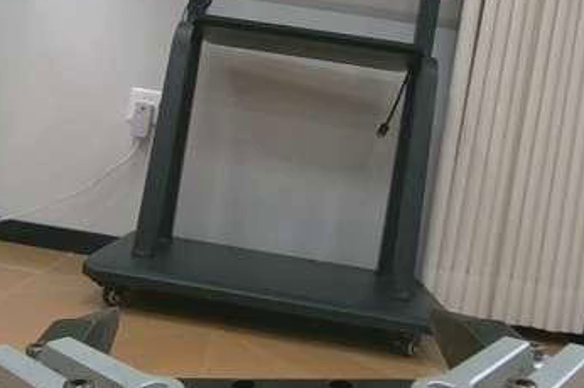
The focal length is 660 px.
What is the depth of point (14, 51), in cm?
165.8
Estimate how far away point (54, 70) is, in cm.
165.7
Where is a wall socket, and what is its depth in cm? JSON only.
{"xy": [144, 102], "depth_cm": 164.0}
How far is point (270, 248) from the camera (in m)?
1.66
